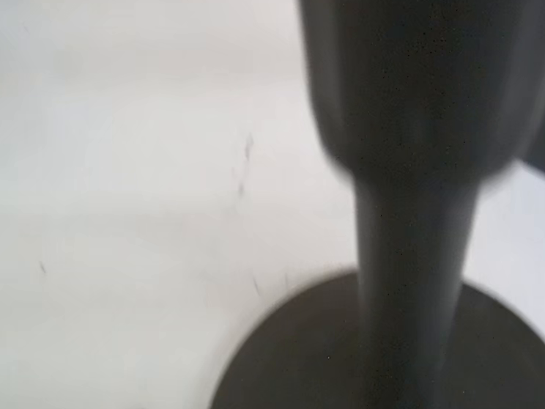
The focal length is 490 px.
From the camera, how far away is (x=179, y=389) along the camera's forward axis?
166 mm

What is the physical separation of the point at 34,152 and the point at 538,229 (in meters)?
0.233

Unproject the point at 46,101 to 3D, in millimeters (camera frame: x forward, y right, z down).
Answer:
(288, -115, -47)

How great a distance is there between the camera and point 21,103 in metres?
0.291

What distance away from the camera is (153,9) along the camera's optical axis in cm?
33.6

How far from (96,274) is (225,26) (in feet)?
0.555

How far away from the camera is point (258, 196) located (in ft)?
0.712

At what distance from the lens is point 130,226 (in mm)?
218

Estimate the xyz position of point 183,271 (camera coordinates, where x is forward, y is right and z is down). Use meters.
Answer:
(0.197, -0.033, 0.026)

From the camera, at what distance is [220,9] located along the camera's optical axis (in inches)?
12.79

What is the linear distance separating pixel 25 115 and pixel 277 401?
21.5 cm

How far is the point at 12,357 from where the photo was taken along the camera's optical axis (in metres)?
0.186

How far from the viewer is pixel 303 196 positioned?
213 mm

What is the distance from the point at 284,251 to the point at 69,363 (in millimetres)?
85

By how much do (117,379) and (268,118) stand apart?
133mm

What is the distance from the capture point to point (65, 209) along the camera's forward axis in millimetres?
231

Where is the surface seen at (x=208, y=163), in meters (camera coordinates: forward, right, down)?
(0.236, -0.027, -0.016)
